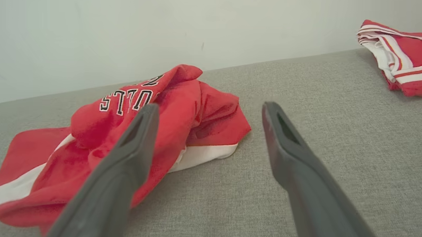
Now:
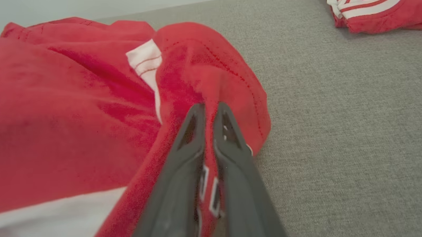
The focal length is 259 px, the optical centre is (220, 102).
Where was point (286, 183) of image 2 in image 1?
hidden
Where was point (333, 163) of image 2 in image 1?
[404, 215]
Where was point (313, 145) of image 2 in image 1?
[383, 198]
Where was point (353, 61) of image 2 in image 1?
[411, 122]
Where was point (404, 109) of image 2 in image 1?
out of view
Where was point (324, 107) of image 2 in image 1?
[389, 164]
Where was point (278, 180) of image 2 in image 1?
hidden
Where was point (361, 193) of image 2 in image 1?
out of view
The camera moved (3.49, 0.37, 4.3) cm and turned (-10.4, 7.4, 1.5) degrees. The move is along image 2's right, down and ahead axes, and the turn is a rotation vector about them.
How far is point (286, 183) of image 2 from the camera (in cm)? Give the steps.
Same point in image 1: hidden, so can't triangulate
Depth by eye ≈ 15.1 cm
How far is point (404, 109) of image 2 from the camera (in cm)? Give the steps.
Same point in image 1: out of view, so can't triangulate
Depth by eye ≈ 18.0 cm
